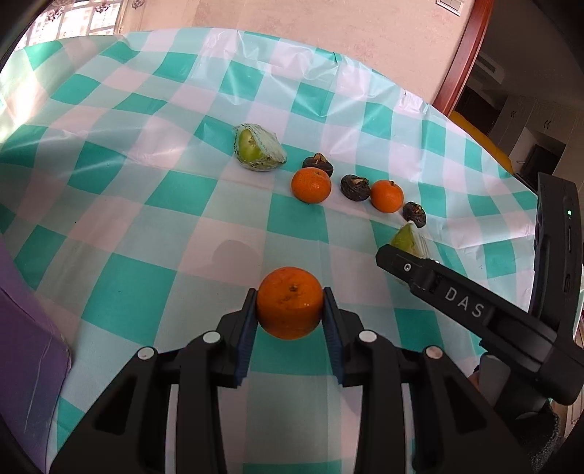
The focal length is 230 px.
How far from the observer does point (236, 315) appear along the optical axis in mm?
91

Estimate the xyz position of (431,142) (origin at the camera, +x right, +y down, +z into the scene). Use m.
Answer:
(0.239, -0.167, 0.304)

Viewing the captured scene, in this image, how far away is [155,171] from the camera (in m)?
0.20

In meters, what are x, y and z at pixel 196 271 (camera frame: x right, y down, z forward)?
(-0.064, 0.022, 0.143)

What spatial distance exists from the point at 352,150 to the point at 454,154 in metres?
0.20

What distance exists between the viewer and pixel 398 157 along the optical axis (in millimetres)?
316

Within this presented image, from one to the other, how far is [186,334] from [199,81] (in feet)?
1.07

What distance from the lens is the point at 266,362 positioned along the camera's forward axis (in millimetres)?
116

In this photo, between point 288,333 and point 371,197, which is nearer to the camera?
point 288,333

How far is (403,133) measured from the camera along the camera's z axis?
1.011 ft

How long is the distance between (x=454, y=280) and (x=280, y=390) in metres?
0.11

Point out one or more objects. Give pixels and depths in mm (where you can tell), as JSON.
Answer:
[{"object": "checked tablecloth", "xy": [127, 292], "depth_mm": 114}, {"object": "purple box", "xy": [25, 328]}, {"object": "wrapped green wedge", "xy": [259, 153], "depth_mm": 215}]

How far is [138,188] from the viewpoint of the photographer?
0.17m

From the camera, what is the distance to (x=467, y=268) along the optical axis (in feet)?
0.84

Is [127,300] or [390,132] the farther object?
[390,132]

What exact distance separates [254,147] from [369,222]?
150 millimetres

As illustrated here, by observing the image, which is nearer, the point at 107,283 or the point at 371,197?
the point at 107,283

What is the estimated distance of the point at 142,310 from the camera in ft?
0.36
